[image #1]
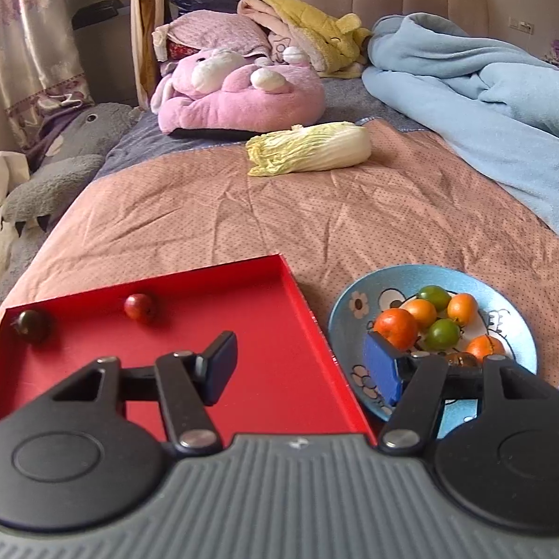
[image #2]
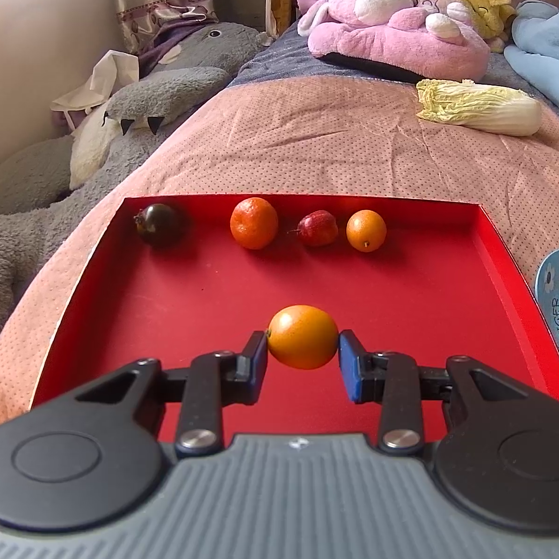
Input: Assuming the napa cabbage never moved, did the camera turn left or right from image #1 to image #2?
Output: left
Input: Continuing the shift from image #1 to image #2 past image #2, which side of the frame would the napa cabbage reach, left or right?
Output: right
